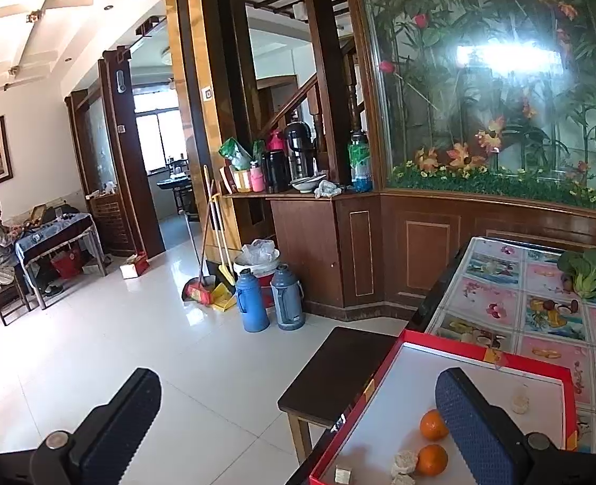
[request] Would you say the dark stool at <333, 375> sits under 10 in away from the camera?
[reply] No.
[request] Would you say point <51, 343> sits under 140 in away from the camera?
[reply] Yes.
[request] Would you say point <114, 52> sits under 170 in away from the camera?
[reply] Yes.
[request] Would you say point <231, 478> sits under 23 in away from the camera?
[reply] No.
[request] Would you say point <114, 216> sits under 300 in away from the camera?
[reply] Yes.
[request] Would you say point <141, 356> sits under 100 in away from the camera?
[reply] Yes.
